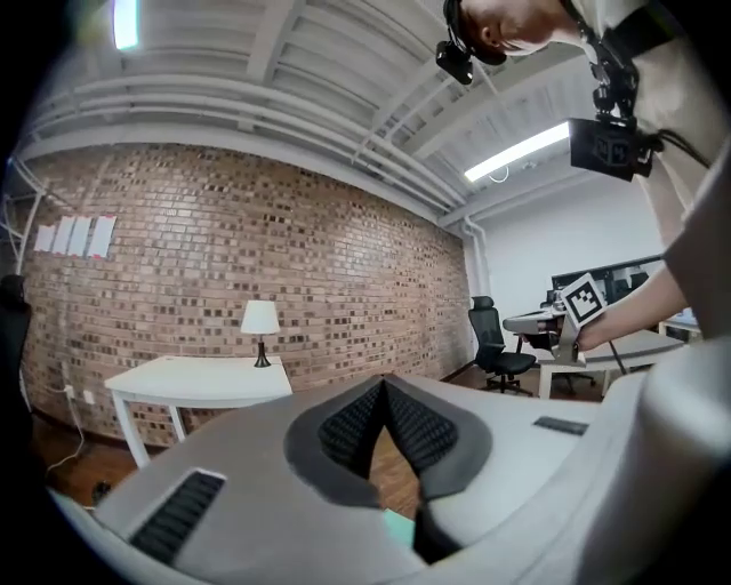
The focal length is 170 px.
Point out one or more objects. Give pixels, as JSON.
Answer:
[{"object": "teal dustpan", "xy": [401, 531]}]

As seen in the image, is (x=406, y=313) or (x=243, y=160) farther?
(x=406, y=313)

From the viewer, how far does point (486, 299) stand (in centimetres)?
180.0

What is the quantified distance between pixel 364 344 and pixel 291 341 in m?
0.618

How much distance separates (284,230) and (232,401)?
1140 millimetres

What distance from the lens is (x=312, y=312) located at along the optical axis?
1.241 meters

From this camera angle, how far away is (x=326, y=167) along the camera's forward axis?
1.433 meters

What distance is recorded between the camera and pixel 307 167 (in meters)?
1.322

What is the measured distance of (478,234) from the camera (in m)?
2.446

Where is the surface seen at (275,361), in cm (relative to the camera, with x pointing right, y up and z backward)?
(-59.1, -44.2, -92.1)

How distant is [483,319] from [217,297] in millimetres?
2393

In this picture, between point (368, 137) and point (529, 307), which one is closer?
point (368, 137)

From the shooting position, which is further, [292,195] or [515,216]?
[515,216]

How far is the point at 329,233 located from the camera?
4.600 feet

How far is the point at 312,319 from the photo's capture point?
123.6cm

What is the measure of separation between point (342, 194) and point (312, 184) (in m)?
0.298

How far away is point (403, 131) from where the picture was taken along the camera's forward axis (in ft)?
4.695

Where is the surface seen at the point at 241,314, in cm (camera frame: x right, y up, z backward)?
(-85.4, -16.7, -95.4)
